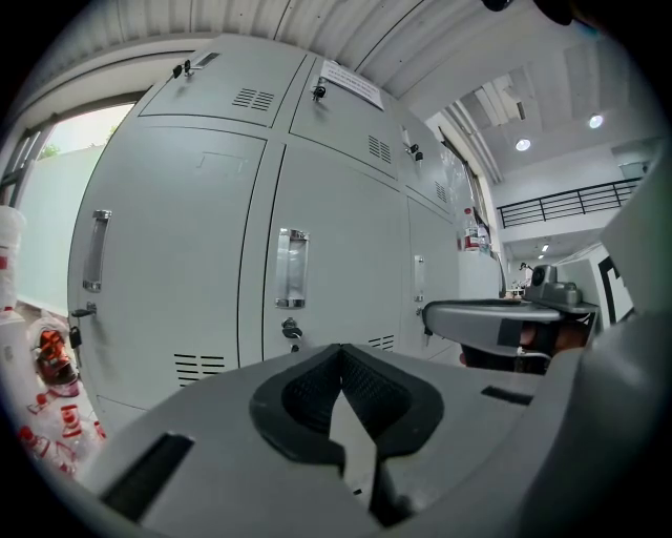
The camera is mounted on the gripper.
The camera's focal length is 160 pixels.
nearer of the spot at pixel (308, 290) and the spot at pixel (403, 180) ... The spot at pixel (308, 290)
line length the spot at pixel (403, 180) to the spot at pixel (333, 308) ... 351 mm
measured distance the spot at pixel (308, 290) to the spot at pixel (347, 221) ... 130 mm
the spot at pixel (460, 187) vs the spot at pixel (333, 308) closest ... The spot at pixel (333, 308)
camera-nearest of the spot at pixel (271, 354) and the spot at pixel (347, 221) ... The spot at pixel (271, 354)
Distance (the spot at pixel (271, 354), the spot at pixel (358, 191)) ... 300 mm
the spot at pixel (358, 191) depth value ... 276 mm
